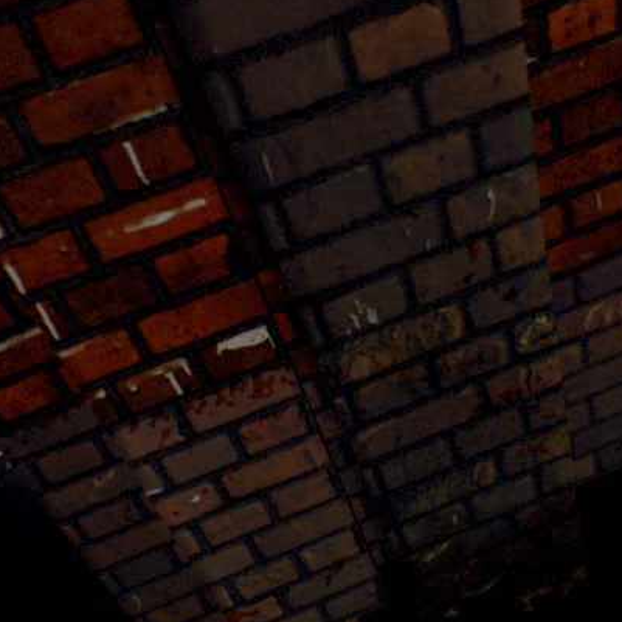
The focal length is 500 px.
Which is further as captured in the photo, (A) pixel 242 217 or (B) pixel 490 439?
(B) pixel 490 439

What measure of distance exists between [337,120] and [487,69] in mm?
232

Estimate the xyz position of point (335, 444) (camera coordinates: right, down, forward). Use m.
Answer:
(0.06, 0.30, 1.18)

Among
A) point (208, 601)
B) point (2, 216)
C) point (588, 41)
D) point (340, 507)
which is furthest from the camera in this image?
point (208, 601)

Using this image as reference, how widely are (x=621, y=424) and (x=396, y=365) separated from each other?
0.83 metres

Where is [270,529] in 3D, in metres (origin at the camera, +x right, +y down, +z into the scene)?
(-0.09, 0.46, 1.12)

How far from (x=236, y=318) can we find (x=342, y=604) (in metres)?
0.81

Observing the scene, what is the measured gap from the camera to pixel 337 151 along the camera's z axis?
69cm

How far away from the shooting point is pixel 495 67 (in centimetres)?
68

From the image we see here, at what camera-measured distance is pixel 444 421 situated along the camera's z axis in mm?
963

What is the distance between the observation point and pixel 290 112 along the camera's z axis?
2.16ft

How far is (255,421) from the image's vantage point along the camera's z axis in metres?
0.99

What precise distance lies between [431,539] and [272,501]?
35 centimetres

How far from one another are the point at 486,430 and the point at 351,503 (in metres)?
0.44

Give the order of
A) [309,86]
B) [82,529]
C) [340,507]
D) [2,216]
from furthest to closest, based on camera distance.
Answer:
[82,529] → [340,507] → [2,216] → [309,86]

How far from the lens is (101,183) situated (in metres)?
0.75

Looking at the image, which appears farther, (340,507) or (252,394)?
(340,507)

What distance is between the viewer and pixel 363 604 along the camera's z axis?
1282 mm

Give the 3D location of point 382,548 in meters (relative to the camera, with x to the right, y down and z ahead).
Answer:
(0.19, 0.61, 1.36)

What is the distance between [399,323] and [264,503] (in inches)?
20.0

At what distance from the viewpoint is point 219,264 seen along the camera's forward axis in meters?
0.84

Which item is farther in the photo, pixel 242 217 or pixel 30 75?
pixel 242 217

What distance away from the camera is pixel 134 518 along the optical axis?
124cm
